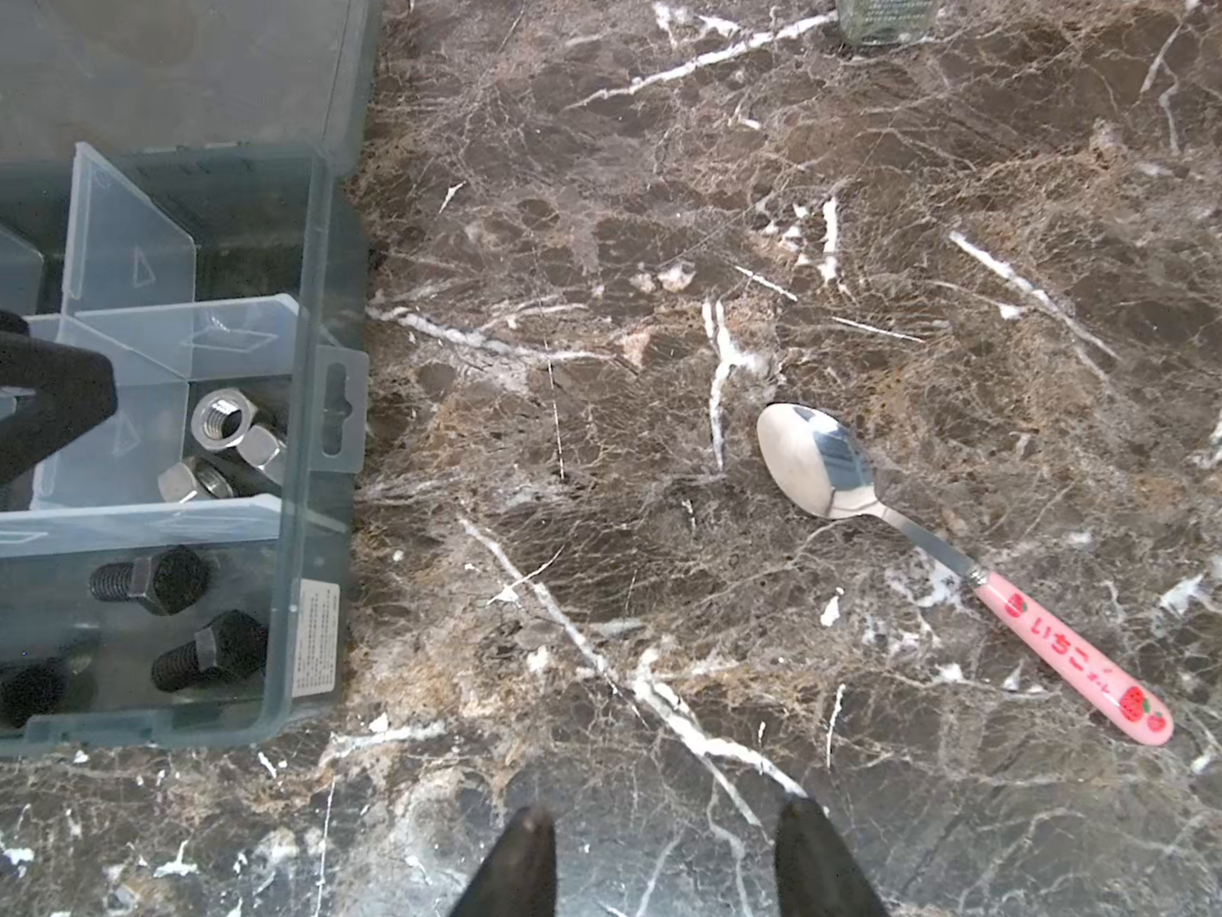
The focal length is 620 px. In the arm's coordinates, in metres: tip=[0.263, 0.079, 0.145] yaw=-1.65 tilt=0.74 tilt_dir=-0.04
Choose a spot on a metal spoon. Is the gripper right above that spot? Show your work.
Metal spoon: pixel (817, 461)
Where the gripper would land: (676, 736)
Error right in the image ~ 0.055 m
Error up in the image ~ 0.094 m
Image right, in the arm's axes = (cos(yaw), sin(yaw)) = (cos(-1.65), sin(-1.65)) = (-0.079, -0.997)
Image up, in the arm's axes = (-sin(yaw), cos(yaw)) = (0.997, -0.079)
Move = error right * image right + error up * image up = 0.055 * (-0.079, -0.997) + 0.094 * (0.997, -0.079) = (0.089, -0.062) m
Target = tip + move = (0.263, 0.079) + (0.089, -0.062) = (0.352, 0.017) m
Length of the move = sqrt(0.089**2 + (-0.062)**2) = 0.108 m
Lined up (within 0.02 m)? 0.108 >= 0.02, so no
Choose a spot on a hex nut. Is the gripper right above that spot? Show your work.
Hex nut: pixel (264, 450)
Where the gripper would land: (676, 736)
Error right in the image ~ -0.157 m
Error up in the image ~ 0.099 m
Image right, in the arm's axes = (cos(yaw), sin(yaw)) = (cos(-1.65), sin(-1.65)) = (-0.079, -0.997)
Image up, in the arm's axes = (-sin(yaw), cos(yaw)) = (0.997, -0.079)
Move = error right * image right + error up * image up = -0.157 * (-0.079, -0.997) + 0.099 * (0.997, -0.079) = (0.111, 0.149) m
Target = tip + move = (0.263, 0.079) + (0.111, 0.149) = (0.374, 0.228) m
Length of the move = sqrt(0.111**2 + 0.149**2) = 0.186 m
Lined up (within 0.02 m)? 0.186 >= 0.02, so no
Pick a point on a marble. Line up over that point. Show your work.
Marble: pixel (1006, 236)
Where the gripper would land: (676, 736)
Error right in the image ~ 0.148 m
Error up in the image ~ 0.194 m
Image right, in the arm's axes = (cos(yaw), sin(yaw)) = (cos(-1.65), sin(-1.65)) = (-0.079, -0.997)
Image up, in the arm's axes = (-sin(yaw), cos(yaw)) = (0.997, -0.079)
Move = error right * image right + error up * image up = 0.148 * (-0.079, -0.997) + 0.194 * (0.997, -0.079) = (0.182, -0.163) m
Target = tip + move = (0.263, 0.079) + (0.182, -0.163) = (0.445, -0.084) m
Length of the move = sqrt(0.182**2 + (-0.163)**2) = 0.244 m
Already lined up (within 0.02 m)? 0.244 >= 0.02, so no
